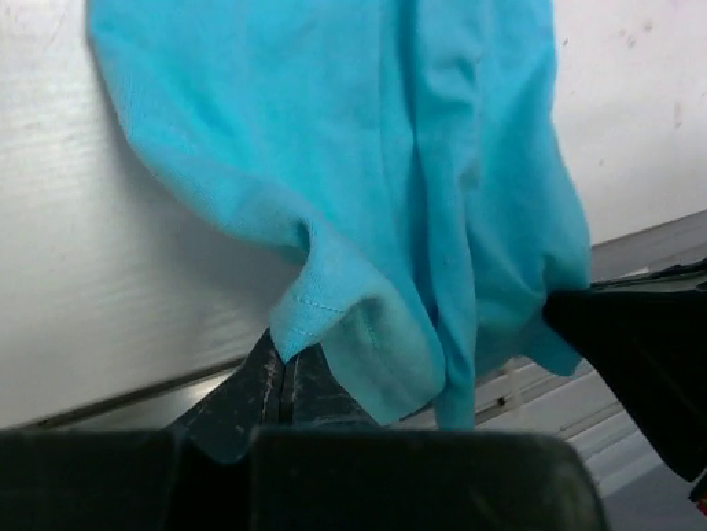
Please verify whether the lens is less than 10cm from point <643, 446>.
No.
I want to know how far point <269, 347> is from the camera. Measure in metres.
Somewhere near 0.125m.
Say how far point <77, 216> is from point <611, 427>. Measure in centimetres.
Approximately 28.2cm.
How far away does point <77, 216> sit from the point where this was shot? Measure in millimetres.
About 172mm from the camera.
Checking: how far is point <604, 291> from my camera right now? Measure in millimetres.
Point <604, 291> sits about 202mm away.
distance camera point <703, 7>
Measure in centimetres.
Approximately 32.4cm.
